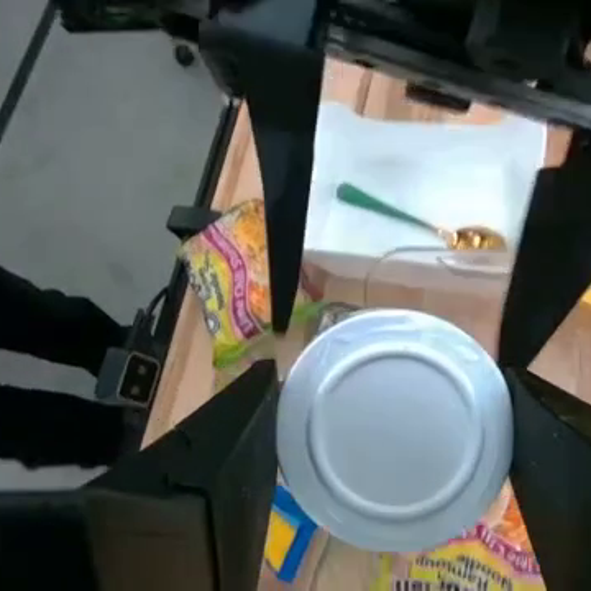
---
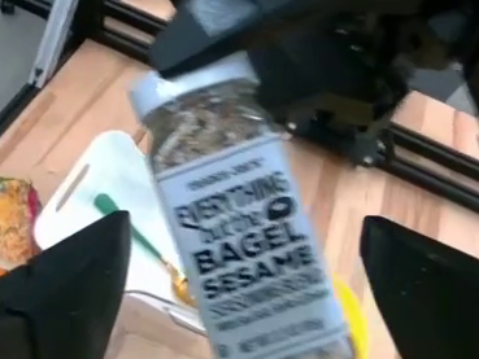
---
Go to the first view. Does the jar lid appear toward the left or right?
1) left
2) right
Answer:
2
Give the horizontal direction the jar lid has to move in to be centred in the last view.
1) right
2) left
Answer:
1
